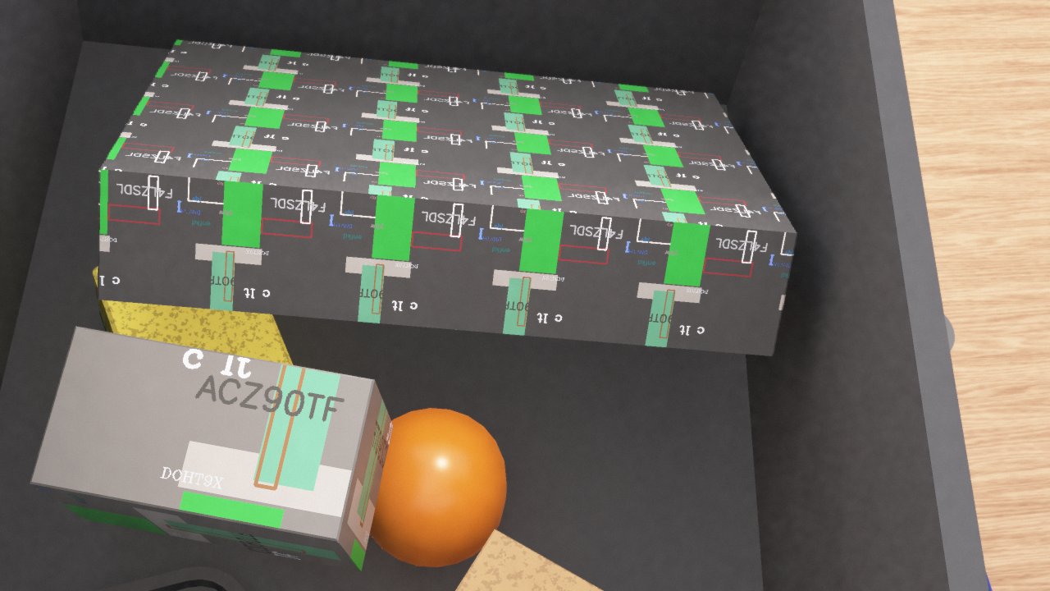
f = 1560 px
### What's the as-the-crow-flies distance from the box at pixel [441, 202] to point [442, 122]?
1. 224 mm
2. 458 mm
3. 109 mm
3

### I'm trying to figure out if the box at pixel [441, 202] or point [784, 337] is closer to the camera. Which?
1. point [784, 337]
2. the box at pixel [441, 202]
2

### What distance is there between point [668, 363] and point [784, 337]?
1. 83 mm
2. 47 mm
1

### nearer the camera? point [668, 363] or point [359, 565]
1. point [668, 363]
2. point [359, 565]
2

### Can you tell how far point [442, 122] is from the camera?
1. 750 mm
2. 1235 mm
1

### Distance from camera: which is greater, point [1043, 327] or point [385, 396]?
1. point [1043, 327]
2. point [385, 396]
1

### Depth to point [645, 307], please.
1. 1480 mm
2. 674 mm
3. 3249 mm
2

